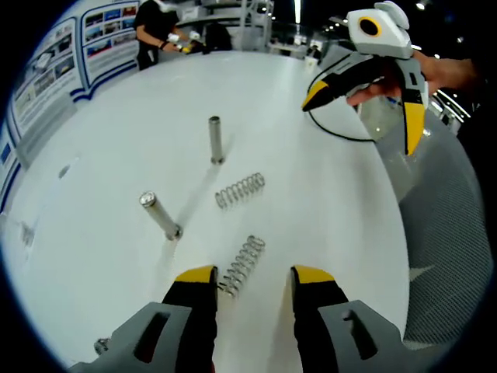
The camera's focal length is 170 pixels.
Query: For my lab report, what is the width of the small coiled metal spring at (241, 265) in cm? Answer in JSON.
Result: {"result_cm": 1.8}
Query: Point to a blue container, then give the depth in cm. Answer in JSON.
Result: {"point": null, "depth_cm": null}
